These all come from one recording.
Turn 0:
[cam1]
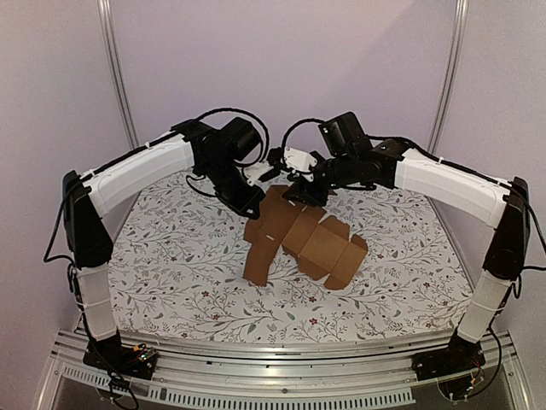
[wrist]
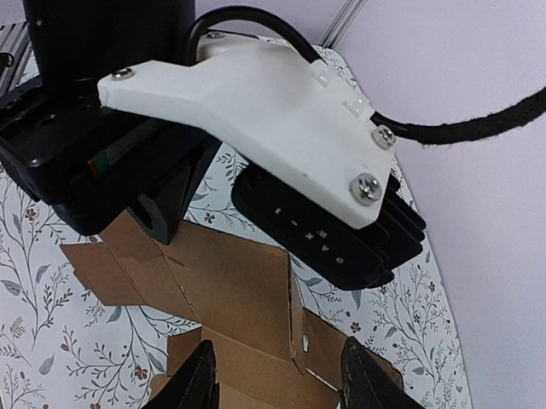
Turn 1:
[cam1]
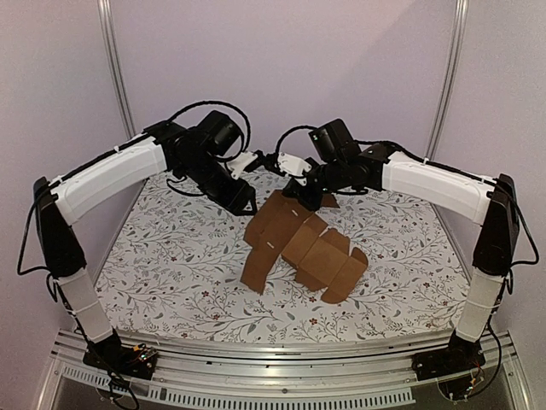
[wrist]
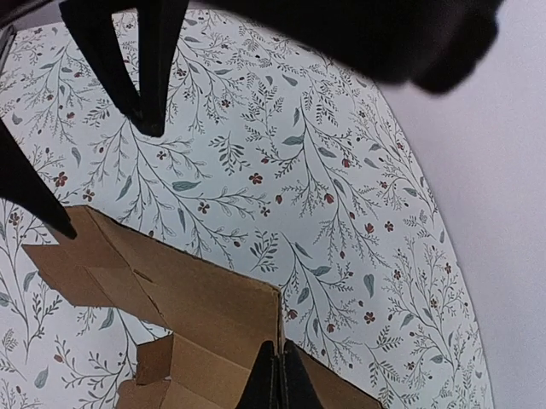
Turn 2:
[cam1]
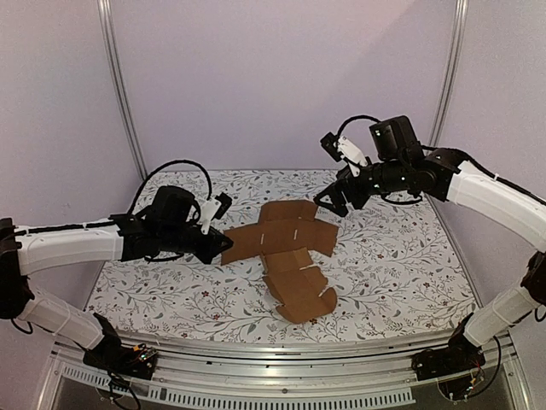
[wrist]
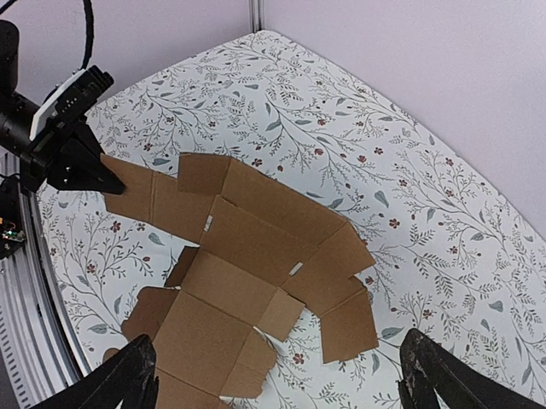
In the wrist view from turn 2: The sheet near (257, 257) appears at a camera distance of 32 centimeters.
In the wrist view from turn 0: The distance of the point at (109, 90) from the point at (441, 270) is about 58 centimeters.
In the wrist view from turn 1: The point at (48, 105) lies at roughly 31 centimeters from the camera.
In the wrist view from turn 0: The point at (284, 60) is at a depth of 7 centimeters.
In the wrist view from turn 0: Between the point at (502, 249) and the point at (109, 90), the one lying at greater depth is the point at (502, 249).
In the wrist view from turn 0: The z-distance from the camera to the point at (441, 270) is 49 centimeters.
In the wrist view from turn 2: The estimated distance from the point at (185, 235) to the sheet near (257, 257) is 8 centimeters.
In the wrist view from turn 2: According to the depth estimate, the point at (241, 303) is 34 centimeters from the camera.
